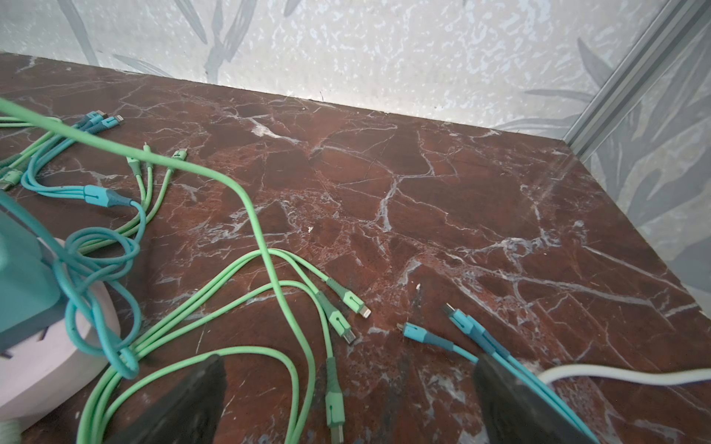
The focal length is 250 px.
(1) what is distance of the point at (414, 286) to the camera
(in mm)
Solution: The camera is 199 millimetres from the point at (414, 286).
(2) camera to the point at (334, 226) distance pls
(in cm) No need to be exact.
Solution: Estimated at 23 centimetres.
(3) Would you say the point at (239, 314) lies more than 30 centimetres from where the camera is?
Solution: No.
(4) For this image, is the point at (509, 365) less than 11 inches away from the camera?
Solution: Yes.
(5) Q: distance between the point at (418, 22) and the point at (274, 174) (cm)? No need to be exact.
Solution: Approximately 28 centimetres.
